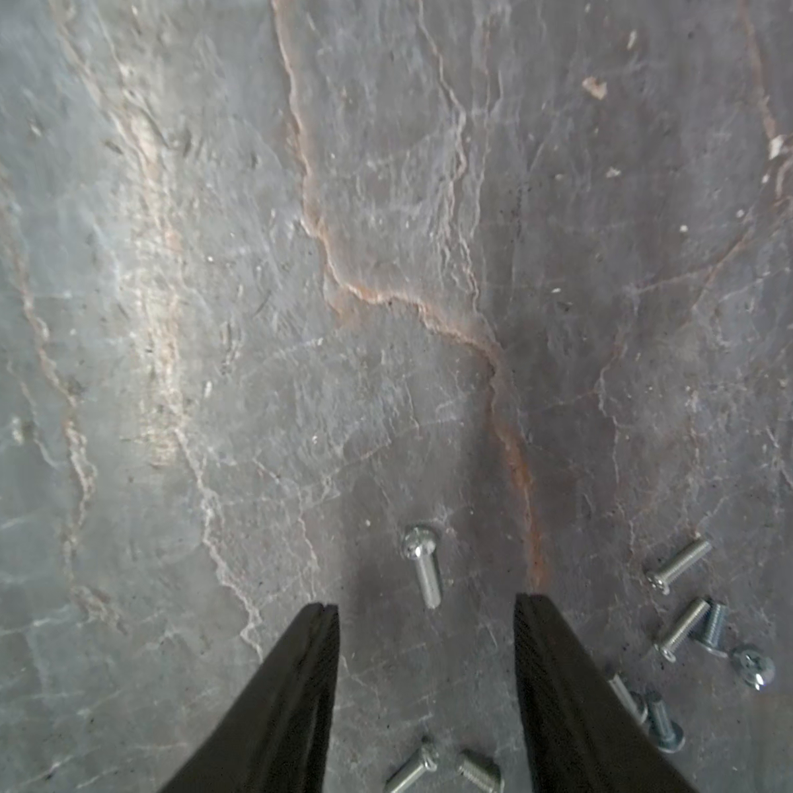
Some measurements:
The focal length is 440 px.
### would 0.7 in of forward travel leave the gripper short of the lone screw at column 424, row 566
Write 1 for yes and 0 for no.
1

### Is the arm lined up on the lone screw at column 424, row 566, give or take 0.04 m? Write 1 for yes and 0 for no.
1

